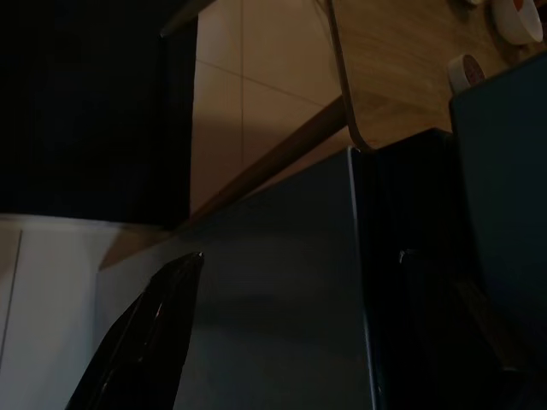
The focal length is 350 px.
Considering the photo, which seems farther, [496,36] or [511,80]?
[496,36]

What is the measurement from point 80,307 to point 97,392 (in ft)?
2.715

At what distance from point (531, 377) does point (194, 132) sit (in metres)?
0.951

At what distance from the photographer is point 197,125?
3.182ft

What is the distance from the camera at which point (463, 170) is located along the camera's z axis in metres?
0.115

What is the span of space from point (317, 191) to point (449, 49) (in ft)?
1.615

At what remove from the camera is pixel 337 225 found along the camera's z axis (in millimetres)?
163

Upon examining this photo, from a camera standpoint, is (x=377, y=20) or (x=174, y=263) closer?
(x=174, y=263)

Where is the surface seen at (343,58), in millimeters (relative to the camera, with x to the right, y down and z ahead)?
(76, -155, 379)

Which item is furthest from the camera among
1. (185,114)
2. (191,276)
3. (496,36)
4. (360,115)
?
(185,114)

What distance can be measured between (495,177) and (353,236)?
6.2cm

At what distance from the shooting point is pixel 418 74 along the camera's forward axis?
45.9 centimetres

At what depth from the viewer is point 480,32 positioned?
2.070ft

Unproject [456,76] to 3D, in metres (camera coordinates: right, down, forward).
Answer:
(0.270, -0.182, 0.509)

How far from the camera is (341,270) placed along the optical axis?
0.515ft

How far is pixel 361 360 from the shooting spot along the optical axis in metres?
0.143

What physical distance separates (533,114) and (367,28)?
1.200ft

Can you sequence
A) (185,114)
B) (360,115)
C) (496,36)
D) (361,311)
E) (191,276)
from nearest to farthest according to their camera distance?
(191,276) → (361,311) → (360,115) → (496,36) → (185,114)

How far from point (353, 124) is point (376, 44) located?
12.6 cm

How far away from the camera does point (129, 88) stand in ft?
2.876

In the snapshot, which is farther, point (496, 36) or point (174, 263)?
point (496, 36)

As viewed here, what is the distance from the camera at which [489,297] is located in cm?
8.2

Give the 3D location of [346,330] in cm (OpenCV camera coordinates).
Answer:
(3.2, 5.7, 15.1)
